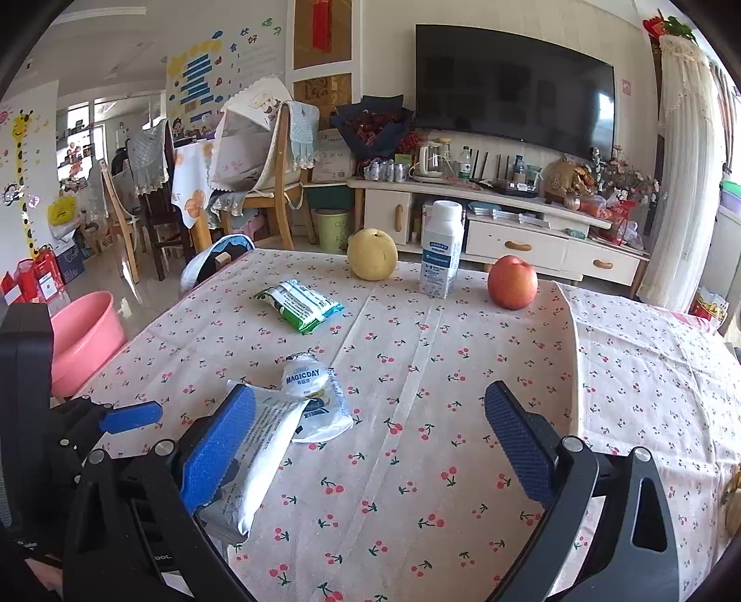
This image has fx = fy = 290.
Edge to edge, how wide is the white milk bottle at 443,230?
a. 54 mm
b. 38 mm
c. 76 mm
a.
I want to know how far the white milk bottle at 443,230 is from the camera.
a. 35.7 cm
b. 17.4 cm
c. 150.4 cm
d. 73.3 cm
a.
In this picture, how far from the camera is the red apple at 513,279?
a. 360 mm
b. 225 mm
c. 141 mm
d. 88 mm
a.
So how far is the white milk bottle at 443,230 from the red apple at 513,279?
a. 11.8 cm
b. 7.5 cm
a.
